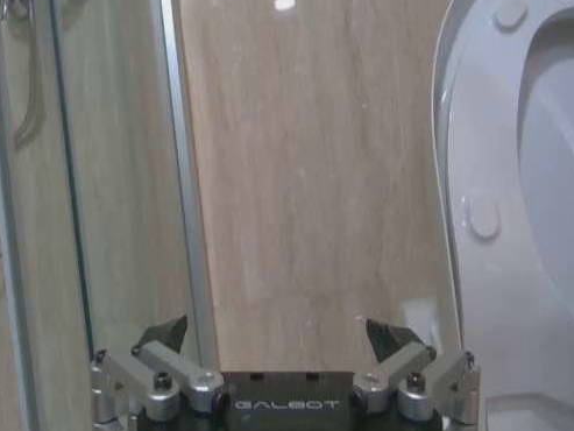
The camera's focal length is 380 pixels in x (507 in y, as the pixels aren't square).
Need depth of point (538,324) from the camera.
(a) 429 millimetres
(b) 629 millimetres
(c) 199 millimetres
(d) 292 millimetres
a
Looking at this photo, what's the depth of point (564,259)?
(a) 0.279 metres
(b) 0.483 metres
b
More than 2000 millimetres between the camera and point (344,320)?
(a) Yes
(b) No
b
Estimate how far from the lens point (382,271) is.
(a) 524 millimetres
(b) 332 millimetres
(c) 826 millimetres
c
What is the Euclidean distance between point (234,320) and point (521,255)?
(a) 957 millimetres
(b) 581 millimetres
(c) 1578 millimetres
b
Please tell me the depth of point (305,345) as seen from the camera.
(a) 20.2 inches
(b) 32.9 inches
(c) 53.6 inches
b
